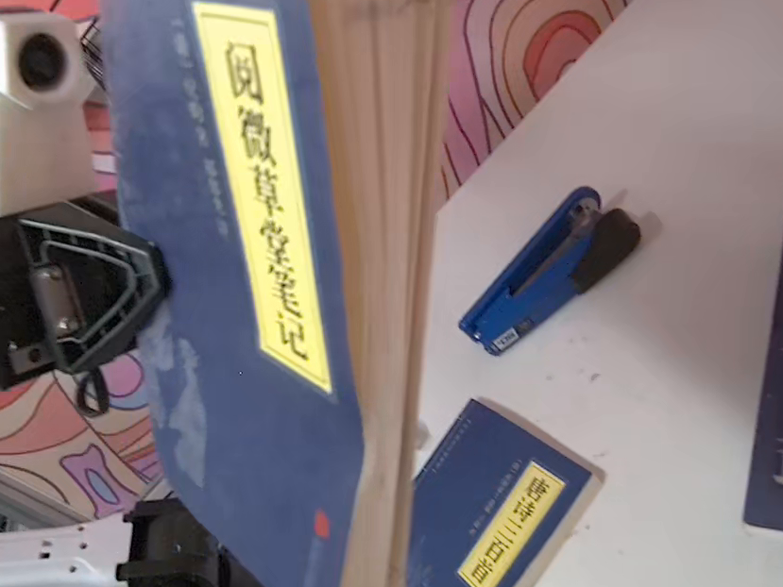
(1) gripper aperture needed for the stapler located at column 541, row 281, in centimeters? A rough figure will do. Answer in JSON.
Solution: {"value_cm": 6}
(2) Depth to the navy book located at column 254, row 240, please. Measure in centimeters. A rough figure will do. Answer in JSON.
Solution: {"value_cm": 18}
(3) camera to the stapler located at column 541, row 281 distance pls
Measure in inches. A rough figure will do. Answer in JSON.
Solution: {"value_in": 21}
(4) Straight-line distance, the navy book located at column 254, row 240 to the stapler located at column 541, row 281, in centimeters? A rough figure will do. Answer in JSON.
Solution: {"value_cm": 41}
